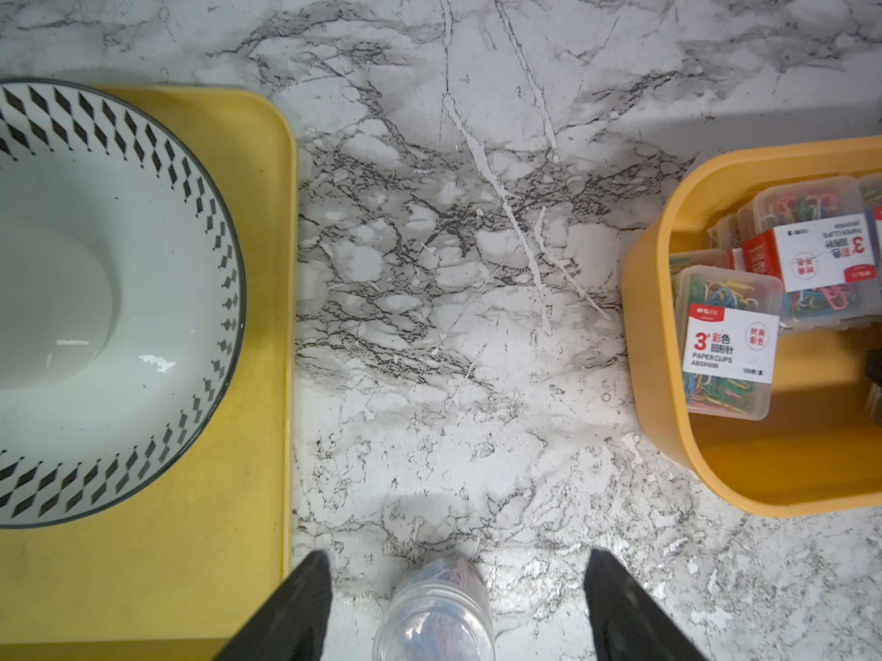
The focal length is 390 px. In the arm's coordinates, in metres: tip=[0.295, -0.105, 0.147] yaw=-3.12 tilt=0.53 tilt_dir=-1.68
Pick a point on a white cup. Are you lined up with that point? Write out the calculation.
White cup: at (8, 286)
Spot straight below the gripper: (435, 454)
Error right in the image ≈ -0.176 m
Error up in the image ≈ 0.080 m
Image right, in the arm's axes = (cos(yaw), sin(yaw)) = (cos(-3.12), sin(-3.12)) = (-1.000, -0.022)
Image up, in the arm's axes = (-sin(yaw), cos(yaw)) = (0.022, -1.000)
Move = error right * image right + error up * image up = -0.176 * (-1.000, -0.022) + 0.080 * (0.022, -1.000) = (0.178, -0.076) m
Goal = tip + move = (0.295, -0.105) + (0.178, -0.076) = (0.473, -0.181) m
Distance to move = sqrt(0.178^2 + (-0.076)^2) = 0.194 m
Lined up (within 0.02 m)? 0.194 >= 0.02, so no
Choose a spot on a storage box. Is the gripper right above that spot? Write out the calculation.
Storage box: at (659, 358)
Spot straight below the gripper: (435, 454)
Error right in the image ≈ 0.107 m
Error up in the image ≈ 0.053 m
Image right, in the arm's axes = (cos(yaw), sin(yaw)) = (cos(-3.12), sin(-3.12)) = (-1.000, -0.022)
Image up, in the arm's axes = (-sin(yaw), cos(yaw)) = (0.022, -1.000)
Move = error right * image right + error up * image up = 0.107 * (-1.000, -0.022) + 0.053 * (0.022, -1.000) = (-0.106, -0.055) m
Goal = tip + move = (0.295, -0.105) + (-0.106, -0.055) = (0.189, -0.160) m
Distance to move = sqrt((-0.106)^2 + (-0.055)^2) = 0.119 m
Lined up (within 0.02 m)? 0.119 >= 0.02, so no
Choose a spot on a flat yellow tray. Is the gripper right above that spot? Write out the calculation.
Flat yellow tray: at (127, 596)
Spot straight below the gripper: (435, 454)
Error right in the image ≈ -0.175 m
Error up in the image ≈ -0.071 m
Image right, in the arm's axes = (cos(yaw), sin(yaw)) = (cos(-3.12), sin(-3.12)) = (-1.000, -0.022)
Image up, in the arm's axes = (-sin(yaw), cos(yaw)) = (0.022, -1.000)
Move = error right * image right + error up * image up = -0.175 * (-1.000, -0.022) + (-0.071) * (0.022, -1.000) = (0.173, 0.075) m
Goal = tip + move = (0.295, -0.105) + (0.173, 0.075) = (0.468, -0.030) m
Distance to move = sqrt(0.173^2 + 0.075^2) = 0.189 m
Lined up (within 0.02 m)? 0.189 >= 0.02, so no
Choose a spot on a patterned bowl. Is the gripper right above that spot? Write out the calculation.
Patterned bowl: at (174, 178)
Spot straight below the gripper: (435, 454)
Error right in the image ≈ -0.138 m
Error up in the image ≈ 0.142 m
Image right, in the arm's axes = (cos(yaw), sin(yaw)) = (cos(-3.12), sin(-3.12)) = (-1.000, -0.022)
Image up, in the arm's axes = (-sin(yaw), cos(yaw)) = (0.022, -1.000)
Move = error right * image right + error up * image up = -0.138 * (-1.000, -0.022) + 0.142 * (0.022, -1.000) = (0.141, -0.139) m
Goal = tip + move = (0.295, -0.105) + (0.141, -0.139) = (0.436, -0.244) m
Distance to move = sqrt(0.141^2 + (-0.139)^2) = 0.198 m
Lined up (within 0.02 m)? 0.198 >= 0.02, so no
